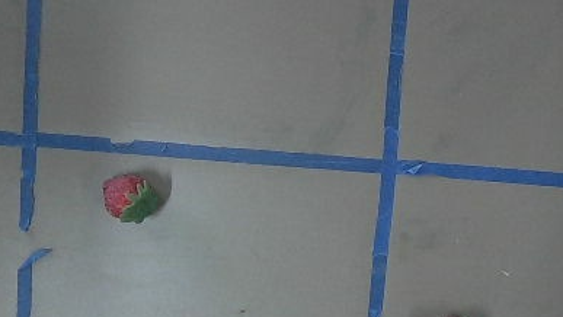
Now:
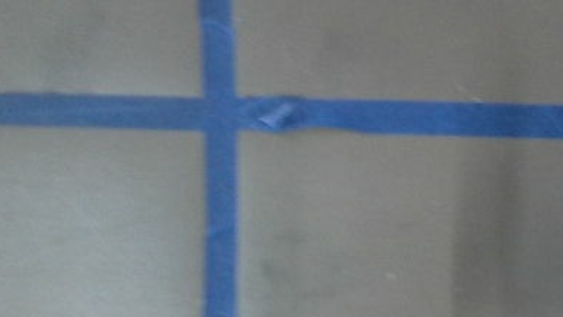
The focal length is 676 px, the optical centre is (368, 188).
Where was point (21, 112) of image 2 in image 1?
[301, 161]
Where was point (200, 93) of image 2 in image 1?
[381, 157]
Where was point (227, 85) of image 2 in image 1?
[393, 154]
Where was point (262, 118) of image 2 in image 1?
[407, 169]
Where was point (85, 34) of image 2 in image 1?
[333, 129]
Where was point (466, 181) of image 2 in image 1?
[493, 201]
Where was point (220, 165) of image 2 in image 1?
[387, 189]
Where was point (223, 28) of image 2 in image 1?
[393, 130]
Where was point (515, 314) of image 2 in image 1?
[511, 260]
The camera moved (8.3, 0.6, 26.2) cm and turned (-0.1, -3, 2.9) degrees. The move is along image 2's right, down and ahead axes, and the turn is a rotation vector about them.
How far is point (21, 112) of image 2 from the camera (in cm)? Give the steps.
Same point in image 1: (301, 161)
Lens distortion: small
With the camera's turn undone = (301, 161) rotated by (0.1, 3, -2.9) degrees = (335, 162)
Disparity in x = 335 - 21 = 314 px
Pixels from centre = 335 - 368 = -33 px
Depth = (focal length * move right - pixels from centre * move ahead) / disparity = (676 * 8.3 - (-33) * 26.2) / 314 = (5610.8 - (-864.6)) / 314 = 6475.4 / 314 = 20.6 cm
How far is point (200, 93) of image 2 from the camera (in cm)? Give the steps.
Same point in image 1: (381, 157)
Lens distortion: small
With the camera's turn undone = (381, 157) rotated by (0.1, 3, -2.9) degrees = (415, 154)
Disparity in x = 415 - 200 = 215 px
Pixels from centre = 415 - 368 = 47 px
Depth = (focal length * move right - pixels from centre * move ahead) / disparity = (676 * 8.3 - 47 * 26.2) / 215 = (5610.8 - 1231.4) / 215 = 4379.4 / 215 = 20.4 cm
